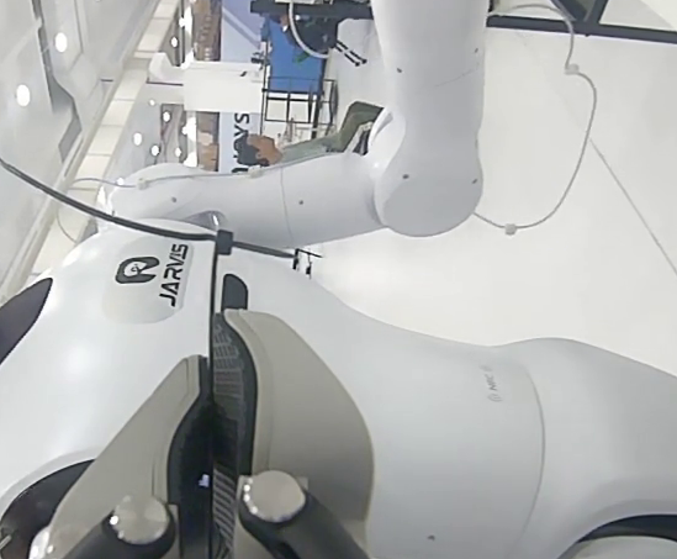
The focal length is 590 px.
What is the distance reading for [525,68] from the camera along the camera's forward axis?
267.4 cm

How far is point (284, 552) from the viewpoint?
0.078m

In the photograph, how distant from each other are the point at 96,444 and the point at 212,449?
274 millimetres

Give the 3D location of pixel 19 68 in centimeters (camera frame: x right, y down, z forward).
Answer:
(-263.0, -183.4, 471.1)

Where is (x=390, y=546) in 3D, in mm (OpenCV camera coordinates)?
(45, 211, 474)

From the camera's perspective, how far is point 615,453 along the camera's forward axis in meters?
0.523

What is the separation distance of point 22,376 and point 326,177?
367 millimetres

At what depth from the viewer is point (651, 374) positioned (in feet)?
2.012

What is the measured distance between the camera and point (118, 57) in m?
6.395

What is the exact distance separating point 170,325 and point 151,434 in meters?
0.302

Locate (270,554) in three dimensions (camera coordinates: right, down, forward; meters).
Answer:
(-0.008, 0.039, 0.080)

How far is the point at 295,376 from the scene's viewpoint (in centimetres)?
10.1

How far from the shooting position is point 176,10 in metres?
6.680

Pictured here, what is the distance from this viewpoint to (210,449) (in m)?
0.108

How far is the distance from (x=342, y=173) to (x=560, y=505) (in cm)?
35.5

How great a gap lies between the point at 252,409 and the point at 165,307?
313 millimetres

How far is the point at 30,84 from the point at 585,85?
14.615 ft

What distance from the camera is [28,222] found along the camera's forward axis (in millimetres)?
4852
